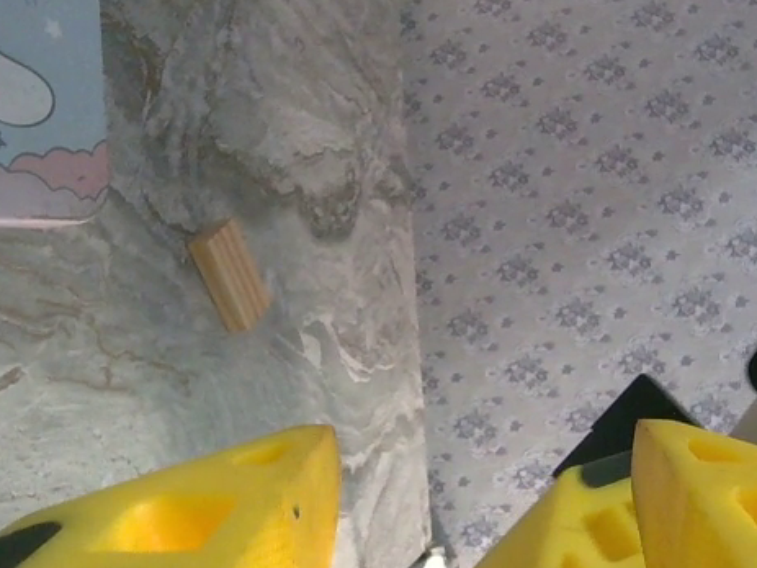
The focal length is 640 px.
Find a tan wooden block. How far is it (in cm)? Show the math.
Position in the image: (242, 298)
Opposite edges: (210, 230), (254, 325)
Apparent size = √((254 − 210)² + (325 − 230)²) = 105 px
True size ≈ 6.2 cm
Distance = focal length × true size ÷ apparent size = 640 × 6.2 ÷ 105 = 37.8 cm
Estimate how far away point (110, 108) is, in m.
0.307
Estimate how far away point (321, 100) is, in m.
0.529
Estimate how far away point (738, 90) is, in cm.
73.2
